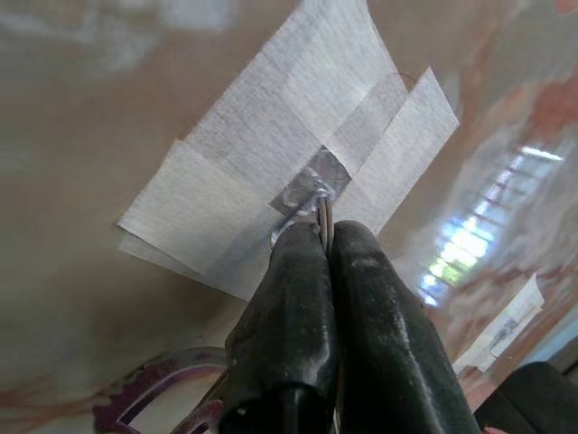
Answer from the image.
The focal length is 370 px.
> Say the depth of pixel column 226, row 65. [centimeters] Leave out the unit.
9.1
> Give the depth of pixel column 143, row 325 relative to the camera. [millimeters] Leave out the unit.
117
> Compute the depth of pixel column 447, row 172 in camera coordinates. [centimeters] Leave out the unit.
16.8
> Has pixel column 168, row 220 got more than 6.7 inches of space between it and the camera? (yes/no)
no
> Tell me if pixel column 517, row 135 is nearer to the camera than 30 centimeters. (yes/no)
yes
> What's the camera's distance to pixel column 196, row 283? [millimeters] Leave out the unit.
119
